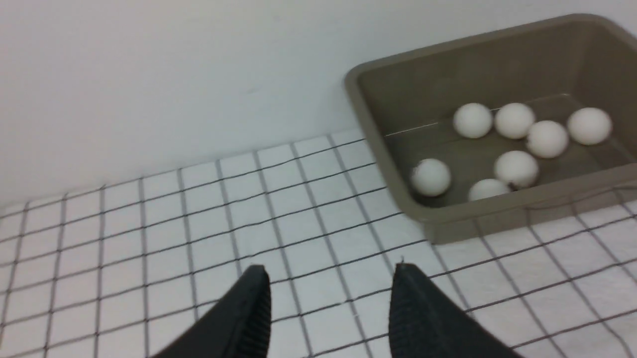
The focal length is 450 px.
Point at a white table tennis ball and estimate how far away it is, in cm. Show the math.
Location: (589, 125)
Opposite edges: (589, 107), (589, 144)
Size in the image = 144 - 107 = 37 px
Actual size ≈ 4.0 cm
Depth = focal length × actual size / size in the image = 450 × 4.0 / 37 = 48.6 cm
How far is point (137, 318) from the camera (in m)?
0.42
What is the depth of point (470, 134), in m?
0.52
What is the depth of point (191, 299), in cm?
43.1
